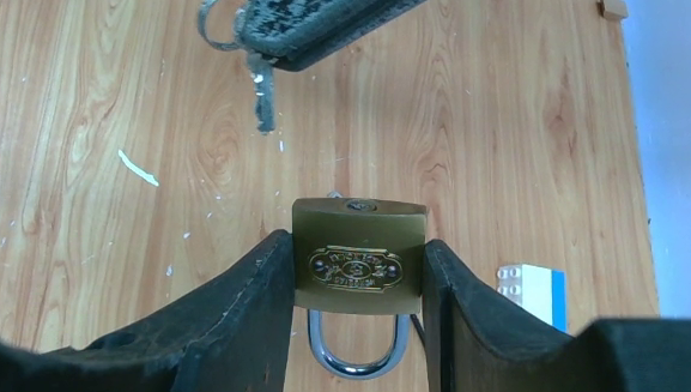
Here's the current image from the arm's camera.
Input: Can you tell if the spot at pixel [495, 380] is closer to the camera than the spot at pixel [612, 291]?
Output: yes
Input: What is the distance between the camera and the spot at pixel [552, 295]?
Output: 473 mm
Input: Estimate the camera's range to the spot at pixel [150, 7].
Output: 382 mm
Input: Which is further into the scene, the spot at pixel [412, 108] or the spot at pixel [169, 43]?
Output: the spot at pixel [412, 108]
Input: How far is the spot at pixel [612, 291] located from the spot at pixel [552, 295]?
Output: 145 mm
